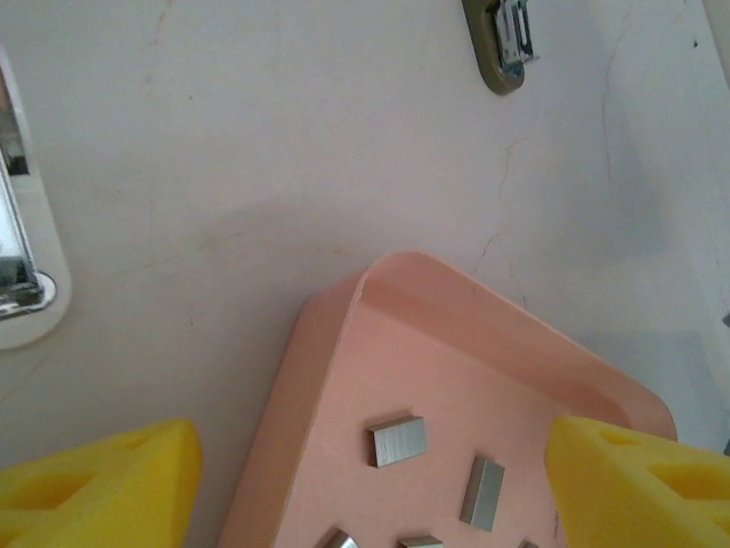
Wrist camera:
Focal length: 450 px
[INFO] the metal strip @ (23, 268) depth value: 0.099 metres.
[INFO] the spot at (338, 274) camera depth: 0.160 metres.
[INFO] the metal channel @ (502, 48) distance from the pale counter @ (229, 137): 0.151 metres.
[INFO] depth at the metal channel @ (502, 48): 0.220 metres.
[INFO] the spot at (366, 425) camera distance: 0.153 metres.
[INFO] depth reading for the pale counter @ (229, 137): 0.144 metres.
